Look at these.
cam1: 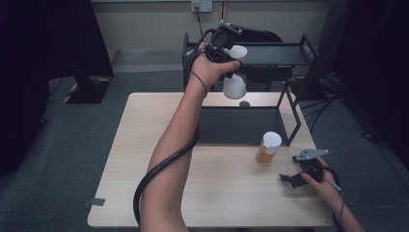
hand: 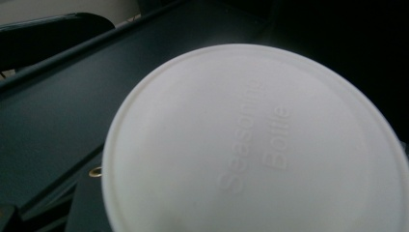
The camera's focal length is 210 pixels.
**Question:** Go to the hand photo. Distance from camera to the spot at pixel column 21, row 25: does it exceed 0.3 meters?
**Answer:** yes

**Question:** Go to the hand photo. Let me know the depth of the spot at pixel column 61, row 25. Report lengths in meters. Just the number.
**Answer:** 0.61

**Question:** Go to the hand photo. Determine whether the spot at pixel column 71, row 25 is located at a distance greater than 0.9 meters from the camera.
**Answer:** no

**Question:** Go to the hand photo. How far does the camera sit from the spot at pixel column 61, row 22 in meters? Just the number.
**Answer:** 0.61

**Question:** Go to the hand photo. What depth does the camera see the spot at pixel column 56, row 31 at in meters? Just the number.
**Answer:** 0.62

